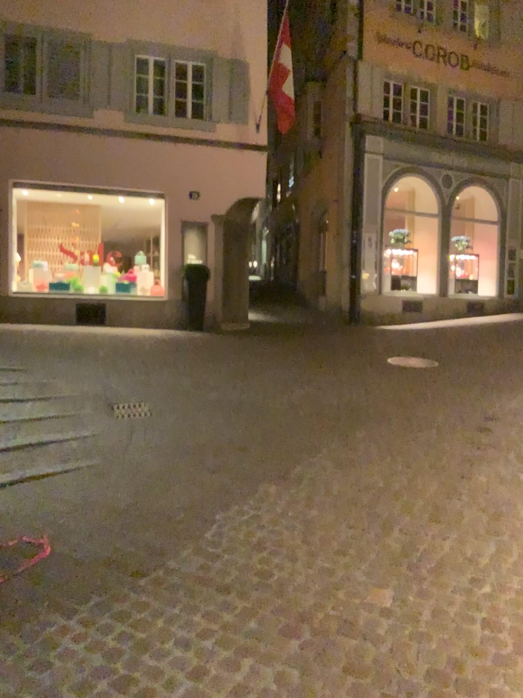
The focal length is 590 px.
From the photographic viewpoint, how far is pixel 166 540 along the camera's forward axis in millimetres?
3281

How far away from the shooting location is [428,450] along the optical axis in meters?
4.70

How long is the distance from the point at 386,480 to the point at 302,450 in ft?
2.73

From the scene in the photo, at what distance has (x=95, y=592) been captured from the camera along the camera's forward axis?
2781 mm

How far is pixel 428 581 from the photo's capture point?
2.85 m

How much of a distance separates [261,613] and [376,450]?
7.68ft

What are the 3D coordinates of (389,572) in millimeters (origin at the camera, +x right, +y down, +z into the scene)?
(646, 1156, 2928)

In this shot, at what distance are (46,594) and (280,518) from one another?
1396mm

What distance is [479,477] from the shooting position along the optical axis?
4.14 meters

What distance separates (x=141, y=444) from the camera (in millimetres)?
4781

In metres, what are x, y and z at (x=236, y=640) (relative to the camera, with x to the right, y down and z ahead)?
(-0.10, 1.25, 2.44)

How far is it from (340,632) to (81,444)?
2.91m

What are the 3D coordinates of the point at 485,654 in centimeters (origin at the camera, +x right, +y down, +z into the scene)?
(89, 124, 232)

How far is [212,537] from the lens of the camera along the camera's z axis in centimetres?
332

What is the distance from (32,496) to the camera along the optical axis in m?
3.79

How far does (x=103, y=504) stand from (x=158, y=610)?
1212 mm

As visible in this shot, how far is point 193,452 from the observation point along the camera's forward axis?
15.2 ft
